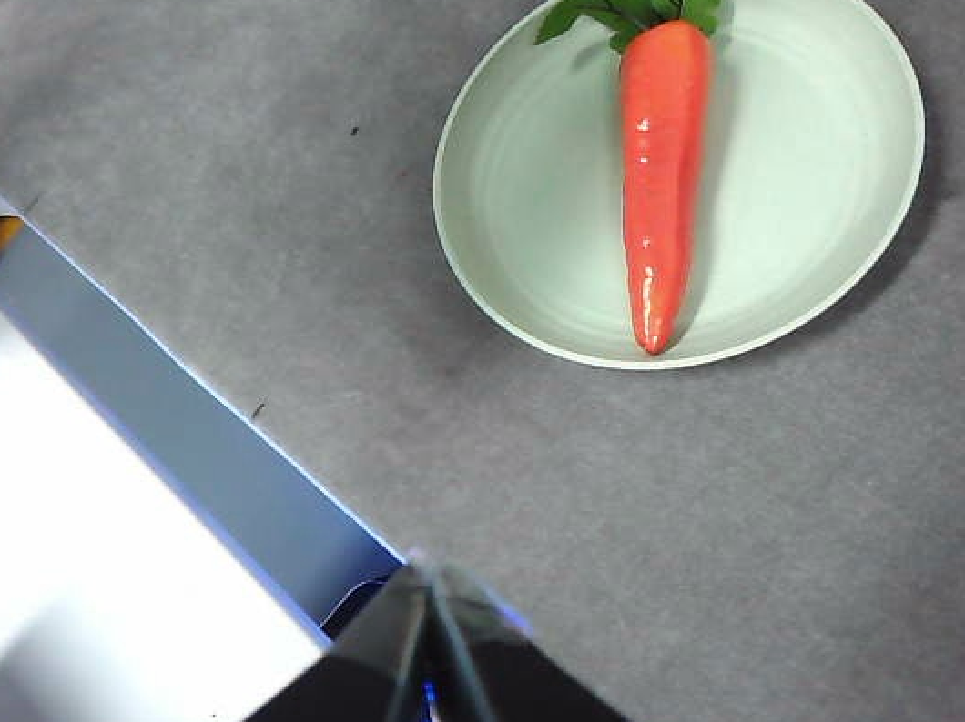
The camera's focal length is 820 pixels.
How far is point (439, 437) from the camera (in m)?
0.367
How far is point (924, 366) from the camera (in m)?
0.312
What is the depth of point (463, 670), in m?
0.096
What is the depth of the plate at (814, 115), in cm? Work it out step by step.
Real span ≈ 19.6 cm
Opposite edges: (434, 178), (918, 178)
Apparent span = 918 − 434 = 484 px
Depth = focal length × real span / apparent span = 820 × 19.6 / 484 = 33.2 cm
